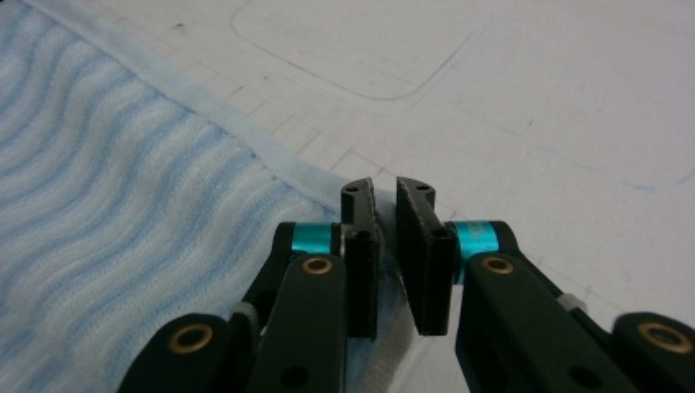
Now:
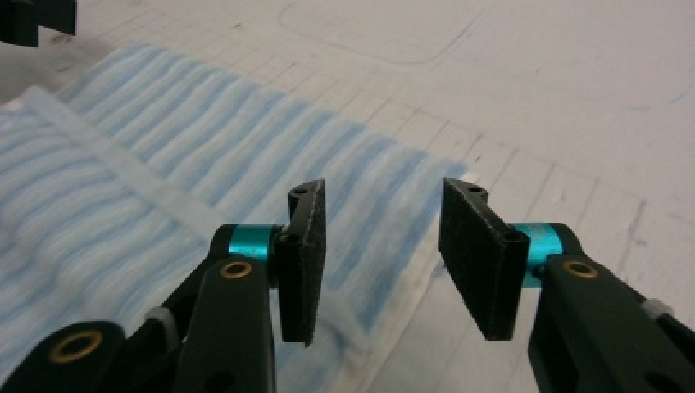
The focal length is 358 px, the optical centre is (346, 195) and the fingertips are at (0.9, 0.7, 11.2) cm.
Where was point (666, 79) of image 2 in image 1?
[674, 149]
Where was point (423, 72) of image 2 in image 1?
[396, 114]
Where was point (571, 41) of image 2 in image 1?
[571, 86]
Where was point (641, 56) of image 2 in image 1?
[649, 114]
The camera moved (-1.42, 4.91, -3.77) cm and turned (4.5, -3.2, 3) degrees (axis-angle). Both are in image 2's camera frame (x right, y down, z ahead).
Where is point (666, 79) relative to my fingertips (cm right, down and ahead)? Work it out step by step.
Match in image 1: (674, 149)
Lens distortion: small
With the camera's turn undone = (674, 149) rotated by (-4.5, 3.2, -3) degrees = (707, 157)
Parallax in y = 157 - 79 = 78 px
Pixels from centre = 157 - 195 = -38 px
Depth = (focal length * move down - pixels from centre * move ahead) / parallax = (358 * 4.91 - (-38) * (-3.77)) / 78 = (1757.78 - 143.26) / 78 = 1614.52 / 78 = 20.7 cm
Right of the camera ~ 18.7 cm
Down from the camera ~ -6.9 cm
Offset = (right, down, depth) - fingertips = (18.7, -6.9, 20.7) - (0.9, 0.7, 11.2) = (17.8, -7.6, 9.5) cm
Between the fingers? no
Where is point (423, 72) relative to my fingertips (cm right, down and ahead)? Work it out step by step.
Match in image 1: (396, 114)
Lens distortion: small
With the camera's turn undone = (396, 114) rotated by (-4.5, 3.2, -3) degrees = (412, 140)
Parallax in y = 140 - 72 = 68 px
Pixels from centre = 140 - 195 = -55 px
Depth = (focal length * move down - pixels from centre * move ahead) / parallax = (358 * 4.91 - (-55) * (-3.77)) / 68 = (1757.78 - 207.35) / 68 = 1550.43 / 68 = 22.8 cm
Right of the camera = (x - centre x) * depth / focal length = (423 - 346) * 22.8 / 358 = 4.9 cm
Down from the camera = (y - centre y) * depth / focal length = (72 - 195) * 22.8 / 358 = -7.8 cm
Offset = (right, down, depth) - fingertips = (4.9, -7.8, 22.8) - (0.9, 0.7, 11.2) = (4.0, -8.5, 11.6) cm
Between the fingers? no
